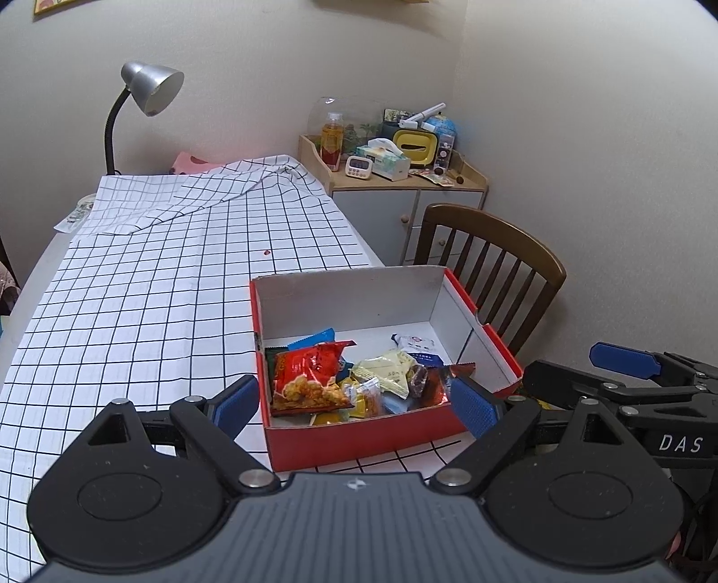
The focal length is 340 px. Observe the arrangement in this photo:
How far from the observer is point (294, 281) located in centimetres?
42.4

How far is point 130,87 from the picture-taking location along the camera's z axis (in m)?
0.565

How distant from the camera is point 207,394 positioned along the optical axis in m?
0.384

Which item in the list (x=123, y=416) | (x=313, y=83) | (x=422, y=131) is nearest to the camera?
(x=123, y=416)

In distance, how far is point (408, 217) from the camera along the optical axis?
3.445 feet

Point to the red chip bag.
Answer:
(309, 374)

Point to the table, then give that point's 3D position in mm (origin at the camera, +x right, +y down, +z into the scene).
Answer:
[134, 314], at (-362, 25, 465)

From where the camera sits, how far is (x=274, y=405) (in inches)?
14.01

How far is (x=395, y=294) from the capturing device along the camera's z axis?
48.5cm

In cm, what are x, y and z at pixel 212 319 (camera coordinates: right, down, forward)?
(-22.0, 3.1, 48.6)

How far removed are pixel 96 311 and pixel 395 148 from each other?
0.901 m

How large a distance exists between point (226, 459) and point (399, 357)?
1.135 feet

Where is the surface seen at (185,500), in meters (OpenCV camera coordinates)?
(-0.032, 0.038, 0.049)

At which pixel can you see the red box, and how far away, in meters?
(359, 437), 0.299 meters

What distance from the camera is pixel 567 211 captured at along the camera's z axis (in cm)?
82.4

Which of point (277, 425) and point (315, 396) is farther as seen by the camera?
point (277, 425)

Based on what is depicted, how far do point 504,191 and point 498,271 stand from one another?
331 millimetres

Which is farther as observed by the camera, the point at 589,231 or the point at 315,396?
the point at 589,231

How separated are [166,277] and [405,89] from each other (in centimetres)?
106.9

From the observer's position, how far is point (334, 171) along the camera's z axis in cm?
98.3
